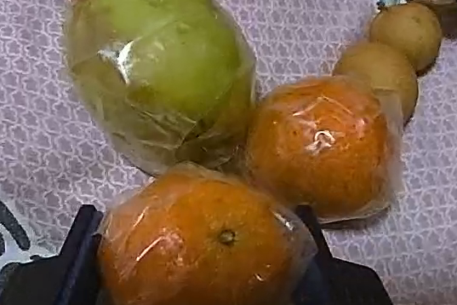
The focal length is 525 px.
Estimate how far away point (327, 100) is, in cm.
11.7
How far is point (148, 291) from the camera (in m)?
0.09
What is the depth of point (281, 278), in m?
0.10
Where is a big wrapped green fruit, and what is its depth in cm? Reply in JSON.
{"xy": [159, 72], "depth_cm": 10.8}
